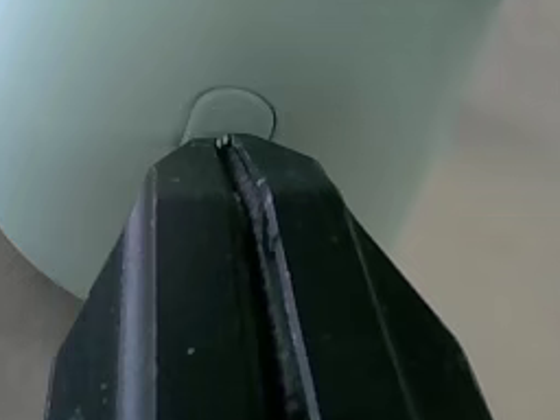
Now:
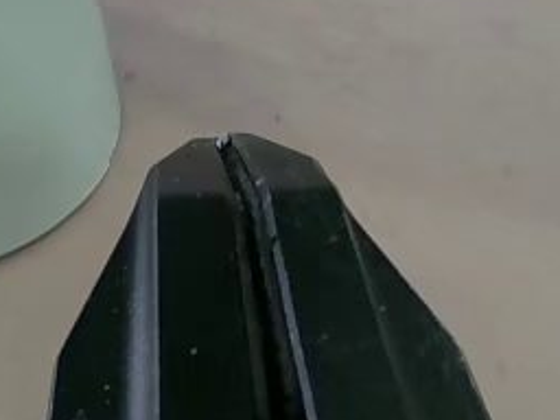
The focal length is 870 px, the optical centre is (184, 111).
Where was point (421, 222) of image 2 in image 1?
hidden
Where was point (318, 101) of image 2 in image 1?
out of view
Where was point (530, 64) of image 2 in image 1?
out of view
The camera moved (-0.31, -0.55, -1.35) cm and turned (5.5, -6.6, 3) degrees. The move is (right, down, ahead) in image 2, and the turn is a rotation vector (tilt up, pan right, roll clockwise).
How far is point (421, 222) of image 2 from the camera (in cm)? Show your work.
Match in image 1: hidden, so can't triangulate
Depth: about 17.4 cm
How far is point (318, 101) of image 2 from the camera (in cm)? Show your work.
Match in image 1: out of view, so can't triangulate
Depth: about 20.3 cm
